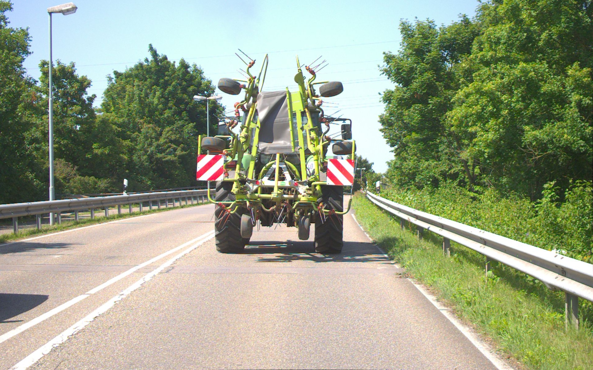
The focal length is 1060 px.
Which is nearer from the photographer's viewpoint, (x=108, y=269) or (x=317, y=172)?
(x=108, y=269)

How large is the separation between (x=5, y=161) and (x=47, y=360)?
3213cm

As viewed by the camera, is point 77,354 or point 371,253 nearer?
point 77,354

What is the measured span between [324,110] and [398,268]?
3.91m

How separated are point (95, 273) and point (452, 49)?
92.5 ft

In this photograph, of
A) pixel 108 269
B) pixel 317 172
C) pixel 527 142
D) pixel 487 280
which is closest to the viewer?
pixel 487 280

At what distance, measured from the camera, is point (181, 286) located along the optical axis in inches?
532

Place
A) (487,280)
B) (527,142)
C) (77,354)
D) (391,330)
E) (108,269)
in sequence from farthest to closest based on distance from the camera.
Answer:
(527,142)
(108,269)
(487,280)
(391,330)
(77,354)

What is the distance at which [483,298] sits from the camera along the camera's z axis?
1075cm

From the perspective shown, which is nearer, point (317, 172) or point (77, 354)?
point (77, 354)

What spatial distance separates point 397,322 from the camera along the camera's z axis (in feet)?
34.1

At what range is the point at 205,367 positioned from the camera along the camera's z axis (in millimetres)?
8026

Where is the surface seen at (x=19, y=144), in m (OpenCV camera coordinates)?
(-10.59, -1.42, 40.80)

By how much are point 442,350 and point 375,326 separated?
1425mm

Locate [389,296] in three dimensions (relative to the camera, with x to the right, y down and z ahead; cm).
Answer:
(114, 136, 1260)

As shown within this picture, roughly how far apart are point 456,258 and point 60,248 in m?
7.80

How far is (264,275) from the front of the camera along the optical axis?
15.0m

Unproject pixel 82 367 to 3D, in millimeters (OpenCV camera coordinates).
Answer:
(-1611, 1414, 8051)

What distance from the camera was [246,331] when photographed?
9808 mm

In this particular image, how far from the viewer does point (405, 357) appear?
846cm

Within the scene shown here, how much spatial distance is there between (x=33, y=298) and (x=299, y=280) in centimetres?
374

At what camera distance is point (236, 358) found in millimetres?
8414

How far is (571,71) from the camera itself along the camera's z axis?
94.3 feet
